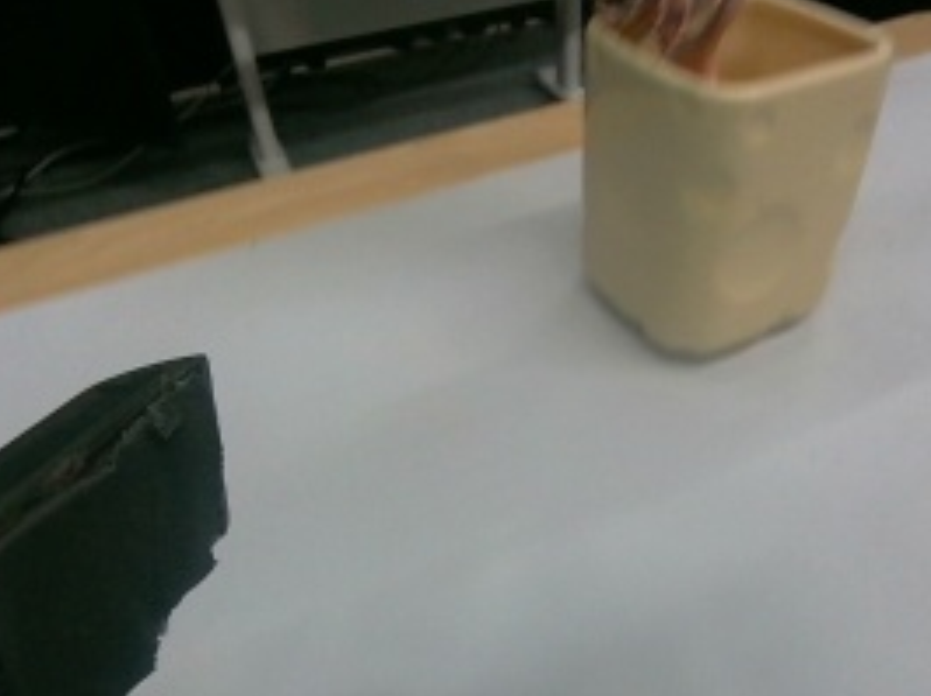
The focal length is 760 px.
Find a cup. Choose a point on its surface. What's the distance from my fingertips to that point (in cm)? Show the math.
Where the fingertips would meet: pixel (594, 404), depth ≈ 11.2 cm
Cup: pixel (722, 155), depth ≈ 23.1 cm
Forward = object depth - fingertip depth = 23.1 - 11.2 = 11.9 cm
Right of the fingertips ≈ 5.1 cm
Down from the fingertips ≈ -6.9 cm
Straight-line distance = sqrt(forward^2 + right^2 + down^2) = sqrt(11.9^2 + 5.1^2 + (-6.9)^2) = 14.7 cm
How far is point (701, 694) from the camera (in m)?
0.201
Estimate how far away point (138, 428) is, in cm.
7.2
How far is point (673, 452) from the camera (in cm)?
26.2
